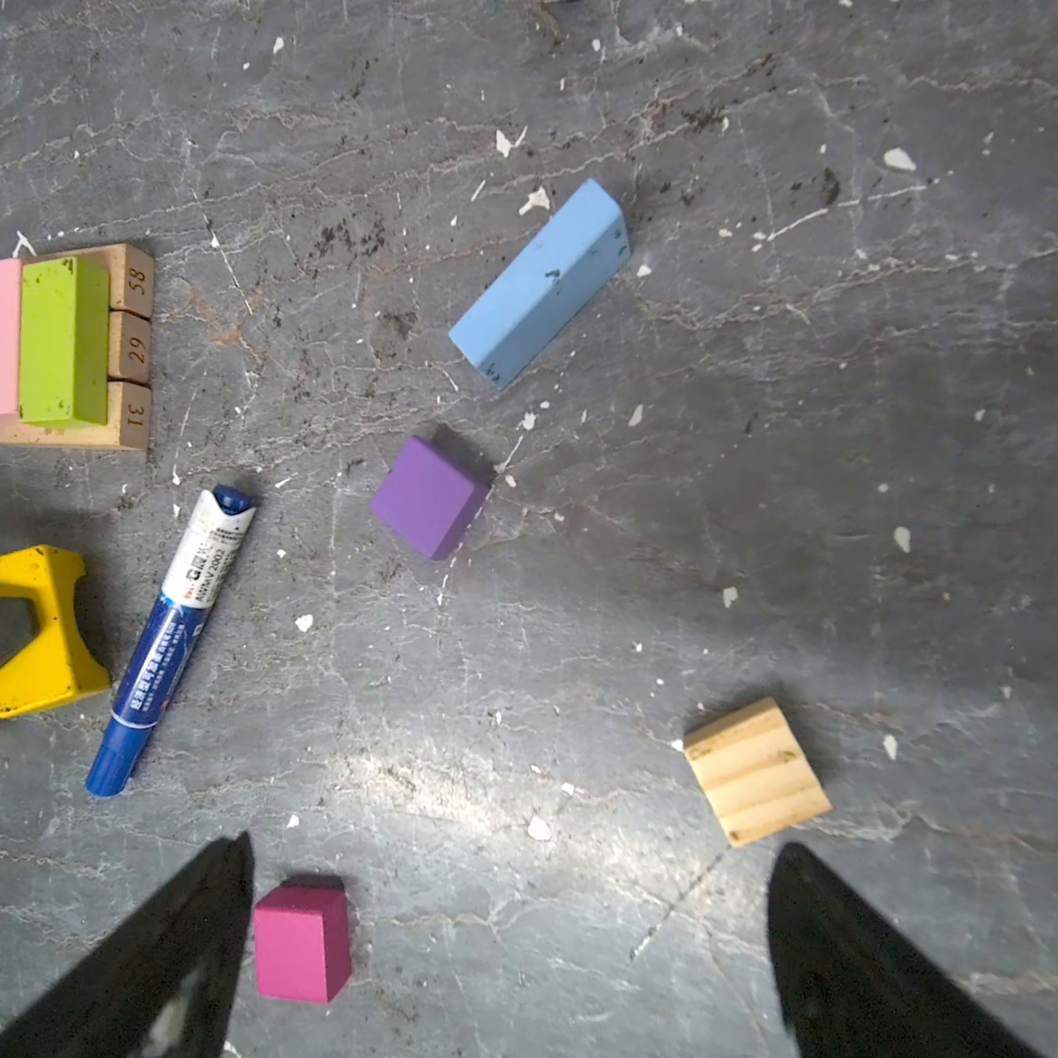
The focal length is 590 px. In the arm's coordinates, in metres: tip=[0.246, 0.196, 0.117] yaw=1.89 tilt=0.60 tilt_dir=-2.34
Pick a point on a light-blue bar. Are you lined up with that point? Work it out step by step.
Light-blue bar: at (536, 283)
Spot straight below the gripper: (602, 712)
Error right in the image ≈ -0.014 m
Error up in the image ≈ 0.126 m
Image right, in the arm's axes = (cos(yaw), sin(yaw)) = (cos(1.89), sin(1.89)) = (-0.314, 0.949)
Image up, in the arm's axes = (-sin(yaw), cos(yaw)) = (-0.949, -0.314)
Move = error right × image right + error up × image up = -0.014 × (-0.314, 0.949) + 0.126 × (-0.949, -0.314) = (-0.115, -0.053) m
Goal = tip + move = (0.246, 0.196) + (-0.115, -0.053) = (0.131, 0.143) m
Length of the move = √((-0.115)² + (-0.053)²) = 0.127 m
Lined up (within 0.02 m)? 0.127 ≥ 0.02, so no
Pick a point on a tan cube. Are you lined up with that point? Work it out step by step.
Tan cube: at (756, 771)
Spot straight below the gripper: (602, 712)
Error right in the image ≈ 0.047 m
Error up in the image ≈ -0.009 m
Image right, in the arm's axes = (cos(yaw), sin(yaw)) = (cos(1.89), sin(1.89)) = (-0.314, 0.949)
Image up, in the arm's axes = (-sin(yaw), cos(yaw)) = (-0.949, -0.314)
Move = error right × image right + error up × image up = 0.047 × (-0.314, 0.949) + (-0.009) × (-0.949, -0.314) = (-0.006, 0.047) m
Goal = tip + move = (0.246, 0.196) + (-0.006, 0.047) = (0.240, 0.243) m
Length of the move = √((-0.006)² + 0.047²) = 0.047 m
Lined up (within 0.02 m)? 0.047 ≥ 0.02, so no
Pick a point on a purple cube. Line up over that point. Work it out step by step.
Purple cube: at (431, 496)
Spot straight below the gripper: (602, 712)
Error right in the image ≈ -0.055 m
Error up in the image ≈ 0.068 m
Image right, in the arm's axes = (cos(yaw), sin(yaw)) = (cos(1.89), sin(1.89)) = (-0.314, 0.949)
Image up, in the arm's axes = (-sin(yaw), cos(yaw)) = (-0.949, -0.314)
Move = error right × image right + error up × image up = -0.055 × (-0.314, 0.949) + 0.068 × (-0.949, -0.314) = (-0.047, -0.074) m
Goal = tip + move = (0.246, 0.196) + (-0.047, -0.074) = (0.199, 0.122) m
Length of the move = √((-0.047)² + (-0.074)²) = 0.088 m
Lined up before the move (within 0.02 m)? 0.088 ≥ 0.02, so no
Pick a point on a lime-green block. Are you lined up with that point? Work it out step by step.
Lime-green block: at (63, 341)
Spot straight below the gripper: (602, 712)
Error right in the image ≈ -0.204 m
Error up in the image ≈ 0.129 m
Image right, in the arm's axes = (cos(yaw), sin(yaw)) = (cos(1.89), sin(1.89)) = (-0.314, 0.949)
Image up, in the arm's axes = (-sin(yaw), cos(yaw)) = (-0.949, -0.314)
Move = error right × image right + error up × image up = -0.204 × (-0.314, 0.949) + 0.129 × (-0.949, -0.314) = (-0.058, -0.234) m
Goal = tip + move = (0.246, 0.196) + (-0.058, -0.234) = (0.188, -0.038) m
Length of the move = √((-0.058)² + (-0.234)²) = 0.241 m
Lined up (within 0.02 m)? 0.241 ≥ 0.02, so no
